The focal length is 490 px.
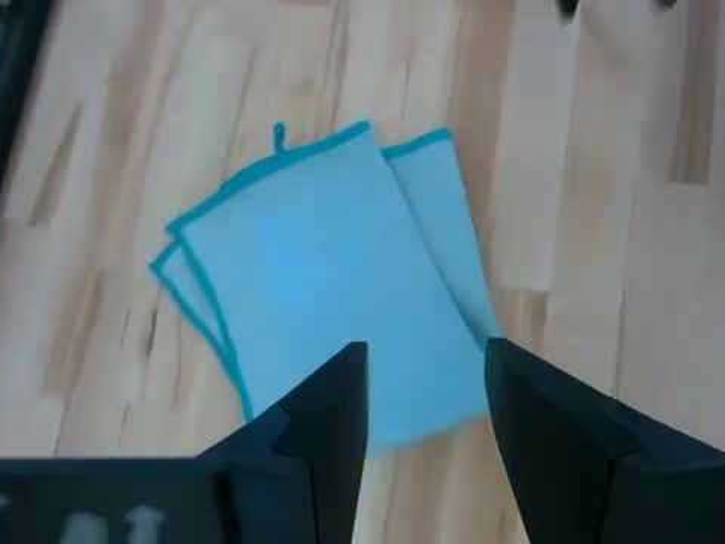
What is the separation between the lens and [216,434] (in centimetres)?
31.9

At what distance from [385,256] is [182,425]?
0.17 metres

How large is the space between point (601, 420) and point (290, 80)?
0.34 metres

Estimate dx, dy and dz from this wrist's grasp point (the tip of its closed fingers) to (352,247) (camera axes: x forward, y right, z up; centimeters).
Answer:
(21.4, -2.0, 3.6)

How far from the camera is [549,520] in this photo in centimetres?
7.4

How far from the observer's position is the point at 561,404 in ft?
0.24

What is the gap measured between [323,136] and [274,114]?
1.64 inches

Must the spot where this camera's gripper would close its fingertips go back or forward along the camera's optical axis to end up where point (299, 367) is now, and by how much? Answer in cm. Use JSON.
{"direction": "forward", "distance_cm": 20.7}

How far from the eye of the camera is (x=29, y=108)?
38.5cm

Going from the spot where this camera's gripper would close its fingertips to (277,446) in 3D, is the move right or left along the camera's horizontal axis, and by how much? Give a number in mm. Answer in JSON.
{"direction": "left", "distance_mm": 25}

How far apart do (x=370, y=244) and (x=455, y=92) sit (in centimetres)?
11.8

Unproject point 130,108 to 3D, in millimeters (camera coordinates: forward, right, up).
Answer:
(370, -173, 122)

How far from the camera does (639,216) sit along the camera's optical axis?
296 mm

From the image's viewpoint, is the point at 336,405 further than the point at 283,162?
No

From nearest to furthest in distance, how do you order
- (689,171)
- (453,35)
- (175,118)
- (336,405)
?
(336,405)
(689,171)
(453,35)
(175,118)

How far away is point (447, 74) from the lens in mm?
332

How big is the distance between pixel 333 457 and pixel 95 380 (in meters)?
0.33

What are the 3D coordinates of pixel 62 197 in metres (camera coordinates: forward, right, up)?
(0.367, -0.221, 0.055)

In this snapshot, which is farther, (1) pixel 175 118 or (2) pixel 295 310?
(1) pixel 175 118

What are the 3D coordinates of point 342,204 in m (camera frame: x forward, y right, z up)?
(0.328, -0.013, 0.045)

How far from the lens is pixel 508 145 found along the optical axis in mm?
317

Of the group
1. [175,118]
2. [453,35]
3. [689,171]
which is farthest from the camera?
[175,118]

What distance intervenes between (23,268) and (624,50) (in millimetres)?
446

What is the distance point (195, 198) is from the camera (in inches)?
13.73

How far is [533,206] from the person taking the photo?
0.31 meters

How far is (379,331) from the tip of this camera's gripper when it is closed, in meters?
0.20

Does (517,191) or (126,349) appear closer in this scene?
(517,191)
